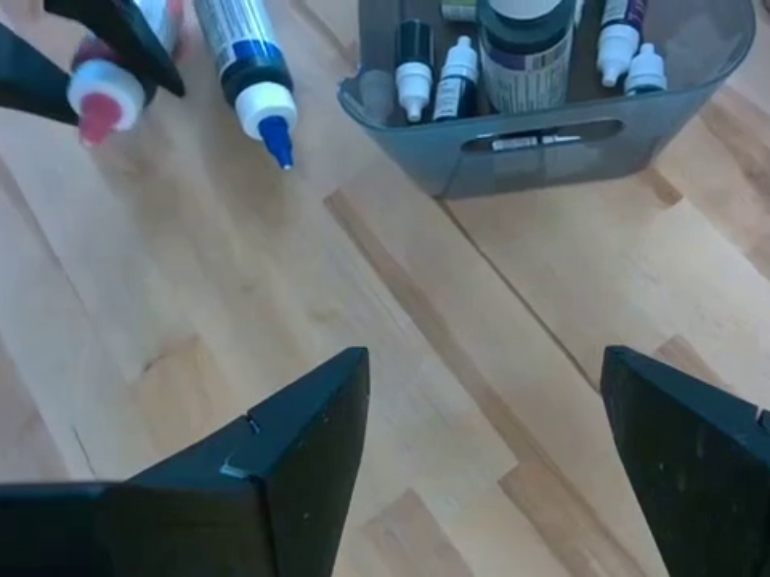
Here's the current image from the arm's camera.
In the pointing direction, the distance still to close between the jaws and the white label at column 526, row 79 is 11.9 cm.
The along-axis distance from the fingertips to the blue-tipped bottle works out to 17.1 cm.
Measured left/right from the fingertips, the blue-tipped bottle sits 10.3 cm to the left.
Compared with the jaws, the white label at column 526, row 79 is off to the right.
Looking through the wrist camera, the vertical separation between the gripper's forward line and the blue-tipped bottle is 6.2 cm up.
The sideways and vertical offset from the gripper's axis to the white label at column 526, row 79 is 1.9 cm to the right and 6.1 cm up.
